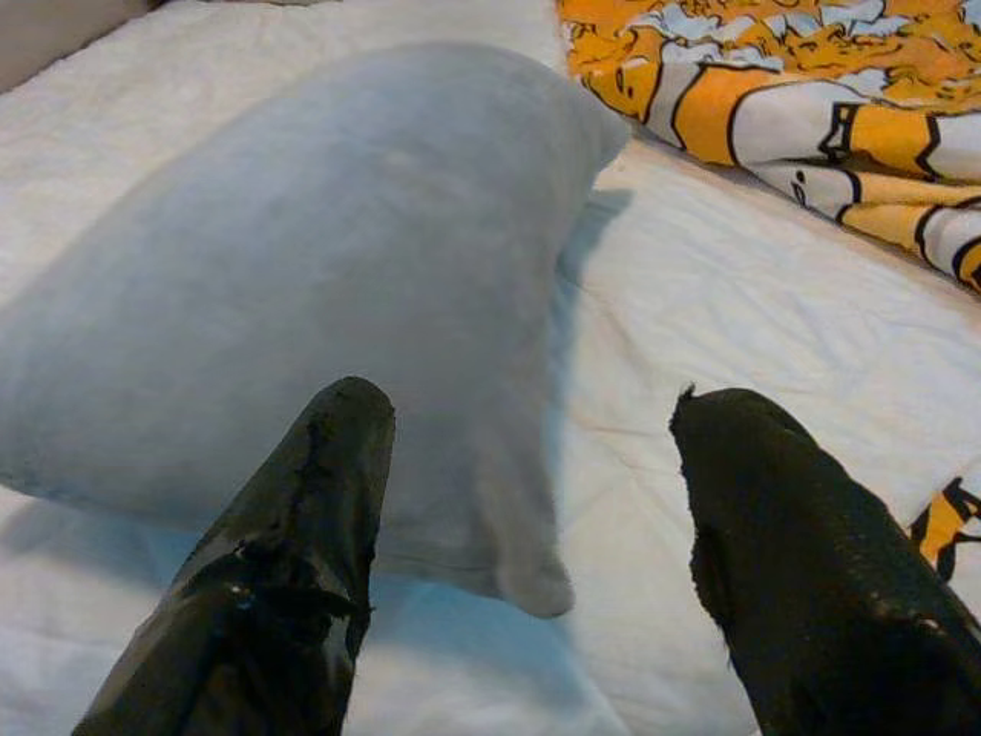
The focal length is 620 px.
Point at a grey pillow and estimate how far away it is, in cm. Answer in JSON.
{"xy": [370, 229], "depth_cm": 22.8}
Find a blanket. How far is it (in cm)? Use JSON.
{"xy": [846, 100], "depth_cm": 46.8}
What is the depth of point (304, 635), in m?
0.062
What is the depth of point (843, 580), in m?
0.060
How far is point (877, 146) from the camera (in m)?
0.446
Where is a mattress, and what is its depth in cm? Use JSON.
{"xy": [699, 279], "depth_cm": 42.8}
